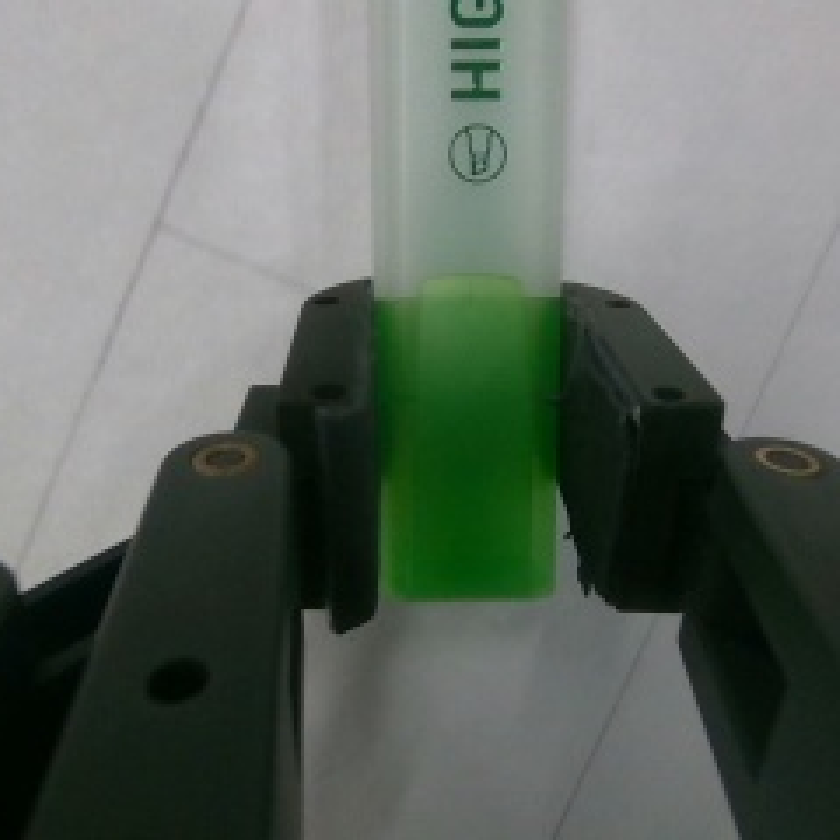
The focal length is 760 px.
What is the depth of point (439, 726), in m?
0.12
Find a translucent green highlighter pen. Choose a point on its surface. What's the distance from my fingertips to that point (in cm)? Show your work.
Where the fingertips would meet: pixel (446, 387), depth ≈ 10.8 cm
Translucent green highlighter pen: pixel (467, 334), depth ≈ 9.1 cm
Ahead = object depth - fingertip depth = 9.1 - 10.8 = -1.7 cm
Right of the fingertips ≈ 0.2 cm
Down from the fingertips ≈ -0.6 cm
Distance = √(ahead² + right² + down²) = √((-1.7)² + 0.2² + (-0.6)²) = 1.8 cm
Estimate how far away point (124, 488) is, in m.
0.11
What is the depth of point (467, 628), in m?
0.11
